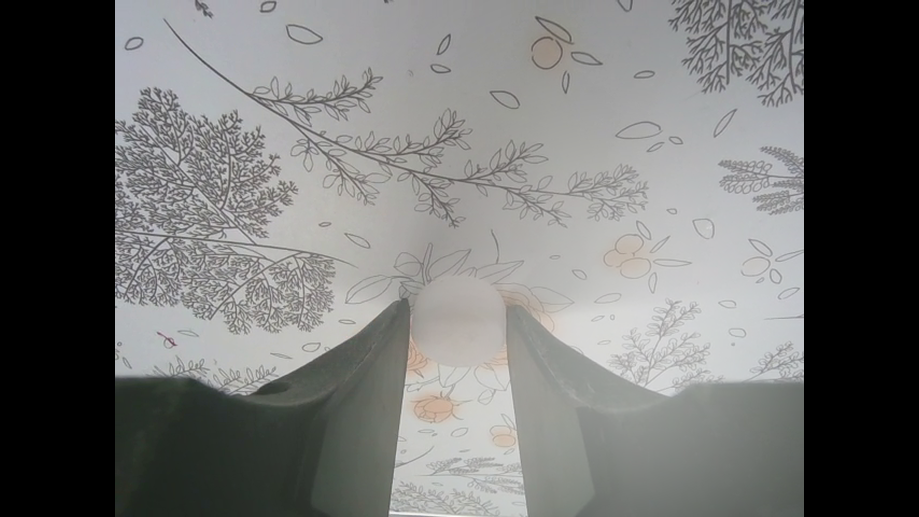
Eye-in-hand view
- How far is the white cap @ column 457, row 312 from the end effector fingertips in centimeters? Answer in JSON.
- {"answer_cm": 0.9}
